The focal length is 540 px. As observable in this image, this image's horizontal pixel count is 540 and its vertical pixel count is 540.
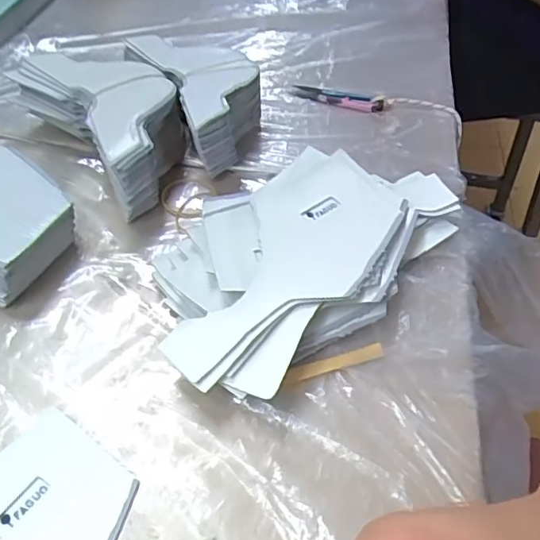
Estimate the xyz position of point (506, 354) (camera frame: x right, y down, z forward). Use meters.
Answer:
(0.169, 0.060, 0.386)

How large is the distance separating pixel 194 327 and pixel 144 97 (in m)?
0.226

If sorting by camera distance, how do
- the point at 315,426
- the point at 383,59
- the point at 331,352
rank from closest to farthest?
the point at 315,426 → the point at 331,352 → the point at 383,59

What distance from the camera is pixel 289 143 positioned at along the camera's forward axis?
52.3 centimetres

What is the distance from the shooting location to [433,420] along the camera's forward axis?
34.8cm

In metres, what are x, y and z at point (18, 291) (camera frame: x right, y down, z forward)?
(-0.179, 0.015, 0.389)

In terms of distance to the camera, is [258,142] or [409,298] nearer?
[409,298]

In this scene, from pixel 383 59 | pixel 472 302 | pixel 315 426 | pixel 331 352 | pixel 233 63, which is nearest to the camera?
pixel 315 426

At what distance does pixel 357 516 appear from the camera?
12.09 inches

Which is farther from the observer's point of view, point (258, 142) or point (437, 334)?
point (258, 142)

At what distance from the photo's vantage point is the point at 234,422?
34.5 centimetres

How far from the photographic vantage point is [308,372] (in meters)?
0.365

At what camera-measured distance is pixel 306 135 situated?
0.532 meters

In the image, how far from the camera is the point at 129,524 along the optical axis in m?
0.305

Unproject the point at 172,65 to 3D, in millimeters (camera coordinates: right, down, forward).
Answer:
(-92, -194, 515)

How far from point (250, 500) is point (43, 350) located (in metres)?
0.175

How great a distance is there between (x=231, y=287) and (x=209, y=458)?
112 mm

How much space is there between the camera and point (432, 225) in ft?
1.455

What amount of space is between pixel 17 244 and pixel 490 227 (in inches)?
14.95

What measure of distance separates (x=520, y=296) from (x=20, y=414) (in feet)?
1.330

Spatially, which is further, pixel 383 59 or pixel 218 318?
pixel 383 59

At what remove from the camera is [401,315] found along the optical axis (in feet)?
1.298

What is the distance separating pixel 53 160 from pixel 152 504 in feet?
1.046
